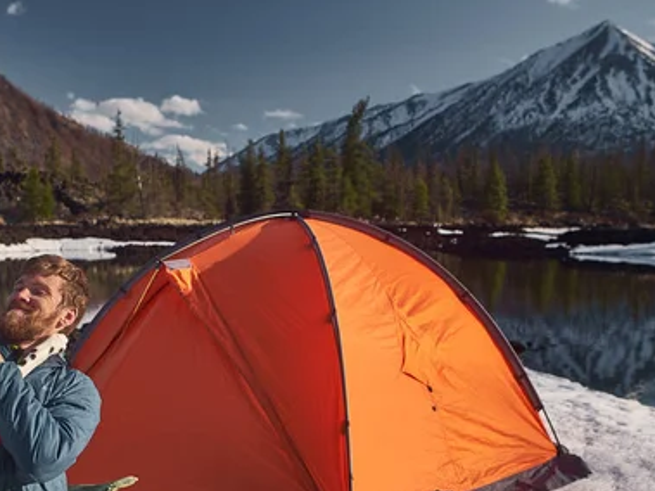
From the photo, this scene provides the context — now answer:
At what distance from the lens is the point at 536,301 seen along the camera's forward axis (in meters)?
20.6

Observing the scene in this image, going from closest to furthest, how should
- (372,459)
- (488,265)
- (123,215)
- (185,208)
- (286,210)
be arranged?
(372,459) → (286,210) → (488,265) → (123,215) → (185,208)

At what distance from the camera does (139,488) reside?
459cm

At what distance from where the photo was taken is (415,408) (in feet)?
16.2

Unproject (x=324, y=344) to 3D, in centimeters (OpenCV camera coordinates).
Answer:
(-3, 71, 473)

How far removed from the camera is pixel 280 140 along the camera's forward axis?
75926mm

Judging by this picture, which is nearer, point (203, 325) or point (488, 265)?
point (203, 325)

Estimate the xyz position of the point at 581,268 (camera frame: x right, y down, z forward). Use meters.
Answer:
(12.44, 1.19, 33.83)

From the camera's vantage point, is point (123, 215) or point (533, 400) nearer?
point (533, 400)

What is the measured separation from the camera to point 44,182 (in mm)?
63030

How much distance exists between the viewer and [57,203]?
2495 inches

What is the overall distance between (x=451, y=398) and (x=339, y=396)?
1.13m

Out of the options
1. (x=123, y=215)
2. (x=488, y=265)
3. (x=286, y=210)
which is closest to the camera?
(x=286, y=210)

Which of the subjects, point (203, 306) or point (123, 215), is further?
point (123, 215)

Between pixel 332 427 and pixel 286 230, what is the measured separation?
1.67 m

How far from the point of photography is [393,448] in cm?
469

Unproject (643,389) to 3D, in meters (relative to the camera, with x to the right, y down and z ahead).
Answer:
(4.64, 2.14, 10.09)

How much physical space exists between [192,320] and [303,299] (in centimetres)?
83

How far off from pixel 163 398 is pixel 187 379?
23 cm

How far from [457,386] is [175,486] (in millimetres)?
2306

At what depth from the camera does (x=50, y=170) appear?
244 ft

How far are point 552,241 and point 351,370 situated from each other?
174ft

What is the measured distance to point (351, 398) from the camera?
4.56 m
